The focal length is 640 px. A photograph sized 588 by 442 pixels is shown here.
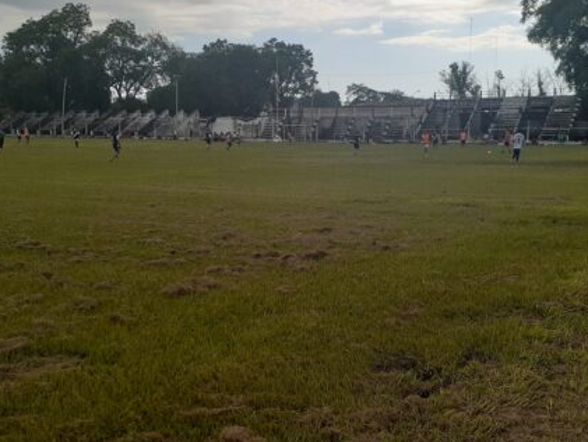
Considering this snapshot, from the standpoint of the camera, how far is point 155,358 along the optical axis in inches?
179

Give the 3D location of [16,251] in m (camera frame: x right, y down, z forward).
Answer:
(-3.76, 0.41, 8.85)

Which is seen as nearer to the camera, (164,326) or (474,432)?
(474,432)

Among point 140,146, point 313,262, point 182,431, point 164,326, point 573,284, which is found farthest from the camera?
point 140,146

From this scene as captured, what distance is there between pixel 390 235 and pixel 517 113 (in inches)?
2580

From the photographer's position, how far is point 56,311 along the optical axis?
5.90m

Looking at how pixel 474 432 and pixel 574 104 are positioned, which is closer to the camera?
pixel 474 432

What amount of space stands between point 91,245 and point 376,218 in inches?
210

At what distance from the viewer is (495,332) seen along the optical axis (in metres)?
5.13

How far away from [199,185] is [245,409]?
16.6m

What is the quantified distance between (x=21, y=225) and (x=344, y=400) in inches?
350

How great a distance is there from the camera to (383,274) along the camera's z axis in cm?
724

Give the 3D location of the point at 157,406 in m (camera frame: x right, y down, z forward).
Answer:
(-0.80, 1.09, 3.76)

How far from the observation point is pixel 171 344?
489cm

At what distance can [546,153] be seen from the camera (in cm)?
4309

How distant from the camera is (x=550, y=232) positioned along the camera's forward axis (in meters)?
10.1

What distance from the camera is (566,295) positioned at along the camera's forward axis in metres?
6.26

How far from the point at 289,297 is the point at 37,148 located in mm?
49943

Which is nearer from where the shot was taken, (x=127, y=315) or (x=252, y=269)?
(x=127, y=315)

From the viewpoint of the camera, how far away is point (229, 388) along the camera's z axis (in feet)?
13.3

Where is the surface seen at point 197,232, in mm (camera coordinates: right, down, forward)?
(-1566, 199, 10561)

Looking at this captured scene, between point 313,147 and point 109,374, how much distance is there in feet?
188

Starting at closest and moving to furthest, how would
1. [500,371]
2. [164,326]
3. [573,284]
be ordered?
[500,371], [164,326], [573,284]
